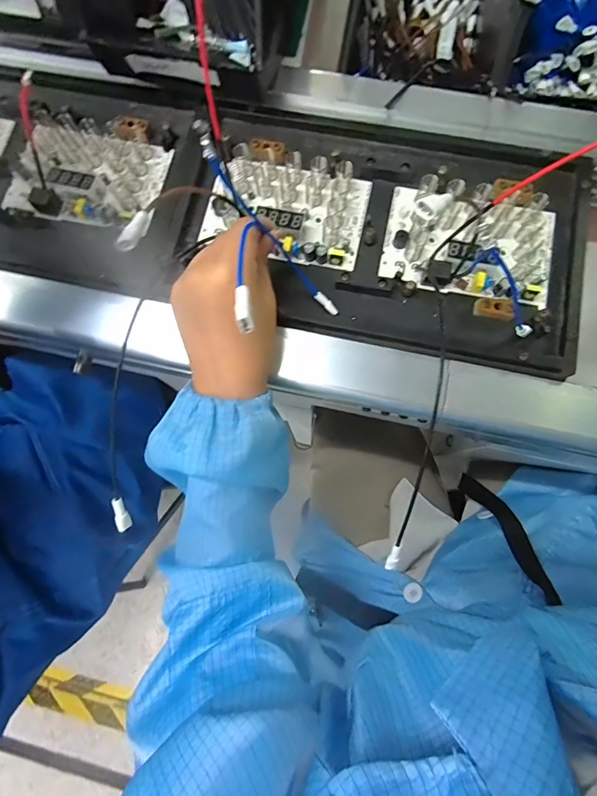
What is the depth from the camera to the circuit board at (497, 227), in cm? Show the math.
Edge pixels: (386, 225), (551, 254)
Real size across the line of sight ≈ 13.5 cm
Size in pixels = √((551 − 386)² + (254 − 225)²) = 168 px
Focal length ≈ 390 px
Depth = focal length × real size / size in pixels = 390 × 13.5 / 168 = 31.3 cm
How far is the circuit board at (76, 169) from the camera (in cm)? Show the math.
Edge pixels: (18, 156), (160, 192)
Real size across the line of sight ≈ 13.0 cm
Size in pixels = √((160 − 18)² + (192 − 156)²) = 146 px
Depth = focal length × real size / size in pixels = 390 × 13.0 / 146 = 34.7 cm
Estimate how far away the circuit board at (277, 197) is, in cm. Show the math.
Edge pixels: (210, 198), (362, 234)
Real size across the line of sight ≈ 13.2 cm
Size in pixels = √((362 − 210)² + (234 − 198)²) = 156 px
Depth = focal length × real size / size in pixels = 390 × 13.2 / 156 = 33.0 cm
